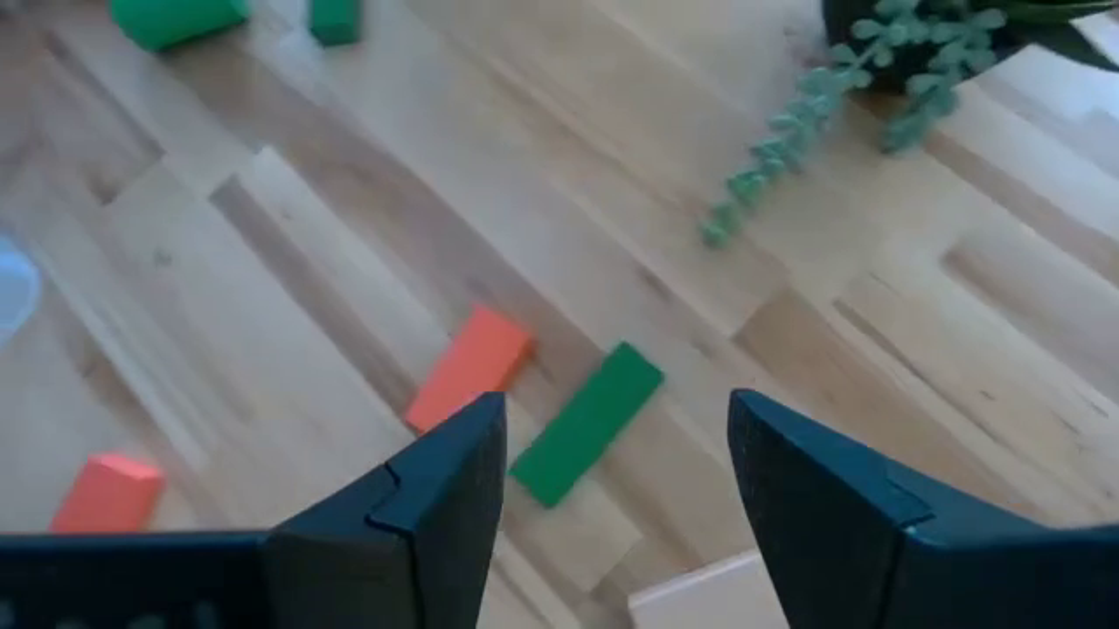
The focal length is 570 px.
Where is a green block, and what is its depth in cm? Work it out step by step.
Position in the image: (565, 451)
Endpoints: (528, 491), (644, 361)
Size in the image = √((644 - 528)² + (491 - 361)²) = 174 px
Physical size ≈ 7.5 cm
Depth = focal length · physical size / size in the image = 570 · 7.5 / 174 = 24.6 cm
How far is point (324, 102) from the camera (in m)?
0.312
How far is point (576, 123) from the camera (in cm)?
29.6
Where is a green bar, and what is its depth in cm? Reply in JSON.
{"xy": [149, 28], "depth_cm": 31.2}
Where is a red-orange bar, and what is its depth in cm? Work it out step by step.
Position in the image: (118, 486)
Endpoints: (74, 486), (147, 519)
Size in the image = √((147 - 74)² + (519 - 486)²) = 80 px
Physical size ≈ 3.6 cm
Depth = focal length · physical size / size in the image = 570 · 3.6 / 80 = 25.6 cm
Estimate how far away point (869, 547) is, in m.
0.064
